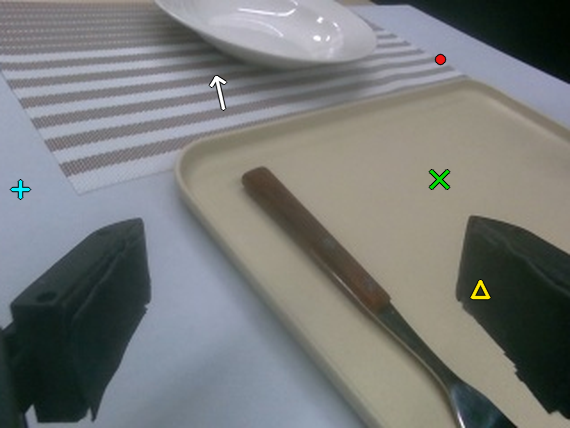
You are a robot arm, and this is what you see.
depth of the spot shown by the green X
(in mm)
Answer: 281
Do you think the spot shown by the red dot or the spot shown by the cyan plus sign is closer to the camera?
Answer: spot shown by the cyan plus sign
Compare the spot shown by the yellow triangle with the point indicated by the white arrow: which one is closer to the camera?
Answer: spot shown by the yellow triangle
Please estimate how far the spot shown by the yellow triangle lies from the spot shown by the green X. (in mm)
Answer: 207
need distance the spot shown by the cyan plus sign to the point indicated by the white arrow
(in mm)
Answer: 176
